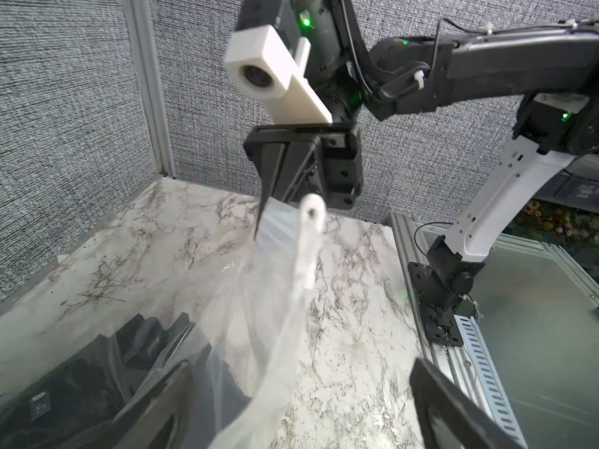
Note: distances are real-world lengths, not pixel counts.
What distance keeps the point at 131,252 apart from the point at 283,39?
505 millimetres

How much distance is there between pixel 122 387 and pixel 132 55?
25.02 inches

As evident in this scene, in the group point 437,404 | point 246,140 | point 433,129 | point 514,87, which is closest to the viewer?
point 437,404

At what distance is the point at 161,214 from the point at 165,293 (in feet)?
0.730

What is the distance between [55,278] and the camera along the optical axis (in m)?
0.433

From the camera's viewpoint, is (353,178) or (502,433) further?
(353,178)

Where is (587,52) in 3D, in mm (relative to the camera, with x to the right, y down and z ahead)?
(288, -162, 253)

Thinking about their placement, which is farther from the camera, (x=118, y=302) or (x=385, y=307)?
(x=385, y=307)

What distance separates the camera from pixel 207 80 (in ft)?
2.072

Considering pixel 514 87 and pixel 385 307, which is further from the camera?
pixel 385 307

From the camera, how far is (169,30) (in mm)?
580

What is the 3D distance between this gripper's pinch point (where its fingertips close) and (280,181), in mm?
125

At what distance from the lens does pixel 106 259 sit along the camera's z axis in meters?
0.480

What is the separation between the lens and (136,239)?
1.739ft

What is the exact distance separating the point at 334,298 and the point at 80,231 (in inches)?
21.39

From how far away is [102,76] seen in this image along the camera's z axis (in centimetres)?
51.8

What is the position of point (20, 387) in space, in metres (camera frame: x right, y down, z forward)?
(-0.358, 0.195, 0.319)

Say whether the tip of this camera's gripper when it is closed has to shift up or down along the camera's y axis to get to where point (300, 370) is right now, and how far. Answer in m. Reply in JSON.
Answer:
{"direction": "down", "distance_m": 0.167}

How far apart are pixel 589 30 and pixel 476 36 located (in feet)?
0.383

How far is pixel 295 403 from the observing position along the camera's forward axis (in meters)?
0.362

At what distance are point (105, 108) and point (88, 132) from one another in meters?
0.064

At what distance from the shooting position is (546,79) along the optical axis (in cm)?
26.8

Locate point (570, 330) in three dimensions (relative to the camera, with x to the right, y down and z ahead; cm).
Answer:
(62.2, 22.9, 56.8)

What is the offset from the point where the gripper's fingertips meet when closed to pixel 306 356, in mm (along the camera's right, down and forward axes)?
(12, 155, 321)

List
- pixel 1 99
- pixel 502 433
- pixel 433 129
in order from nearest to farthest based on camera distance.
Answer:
pixel 502 433 < pixel 1 99 < pixel 433 129

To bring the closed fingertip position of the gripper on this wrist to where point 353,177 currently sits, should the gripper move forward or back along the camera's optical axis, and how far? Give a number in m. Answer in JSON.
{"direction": "forward", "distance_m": 0.114}

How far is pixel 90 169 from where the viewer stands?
1.737 ft
